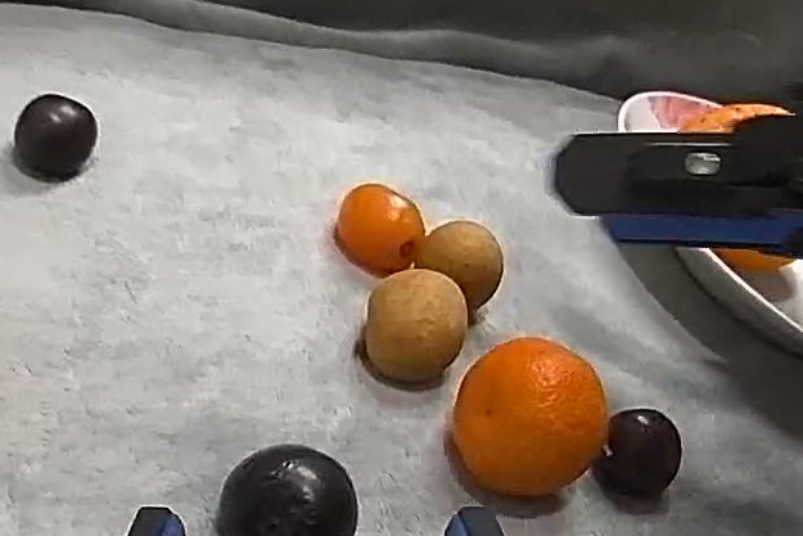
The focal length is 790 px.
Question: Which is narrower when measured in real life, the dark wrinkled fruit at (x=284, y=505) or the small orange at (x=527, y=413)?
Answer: dark wrinkled fruit

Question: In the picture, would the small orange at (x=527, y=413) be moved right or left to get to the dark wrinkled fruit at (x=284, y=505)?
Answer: left

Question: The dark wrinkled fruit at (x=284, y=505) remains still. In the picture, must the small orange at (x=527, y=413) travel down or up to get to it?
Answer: down

